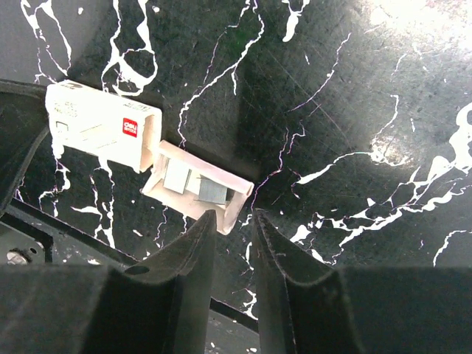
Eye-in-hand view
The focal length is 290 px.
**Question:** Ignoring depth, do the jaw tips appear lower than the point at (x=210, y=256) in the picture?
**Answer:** no

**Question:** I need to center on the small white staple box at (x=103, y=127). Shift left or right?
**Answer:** left

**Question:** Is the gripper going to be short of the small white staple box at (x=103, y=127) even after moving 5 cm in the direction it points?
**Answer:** no

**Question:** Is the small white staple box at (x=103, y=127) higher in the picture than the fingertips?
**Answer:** yes

